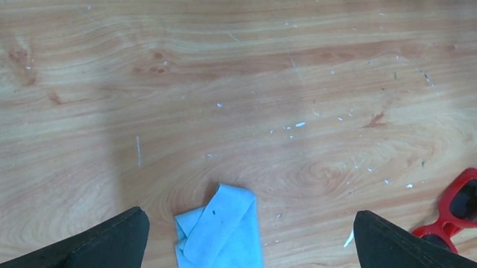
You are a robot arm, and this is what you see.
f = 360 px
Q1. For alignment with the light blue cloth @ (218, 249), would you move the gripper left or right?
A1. Hmm, left.

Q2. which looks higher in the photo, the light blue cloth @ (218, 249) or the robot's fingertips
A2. The robot's fingertips are higher in the photo.

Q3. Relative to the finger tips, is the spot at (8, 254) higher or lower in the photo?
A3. The spot at (8, 254) is lower in the photo.

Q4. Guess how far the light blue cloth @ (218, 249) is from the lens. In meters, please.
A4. Its depth is about 0.280 meters.

